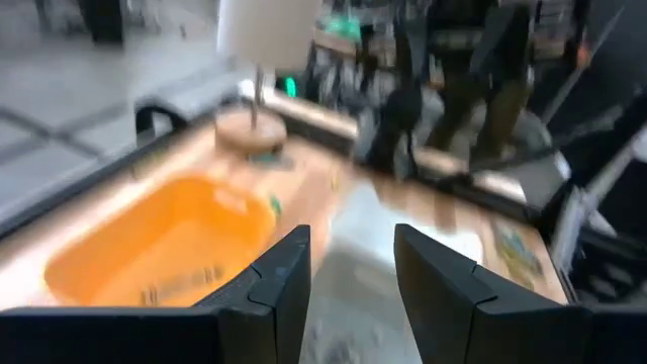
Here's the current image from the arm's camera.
[request] between the spot at pixel x=450, y=286 and the spot at pixel x=182, y=47 which is further from camera
[reply] the spot at pixel x=182, y=47
[request] The spot at pixel x=19, y=172 nearer to the lens than the spot at pixel x=628, y=32?
[reply] yes
[request] What is the Euclidean distance between the spot at pixel x=469, y=275 and the spot at pixel x=450, y=286, in inches?
[reply] 0.2 in
[request] Work out how far the spot at pixel x=532, y=278 is from the camera's viewpoint. (in inches)
[reply] 21.6 in
[request] What is the depth value of the spot at pixel x=421, y=347, in inches?
[reply] 3.4 in
[request] Estimate how far from the lens the spot at pixel x=469, y=275 is. (in inches)
[reply] 2.8 in
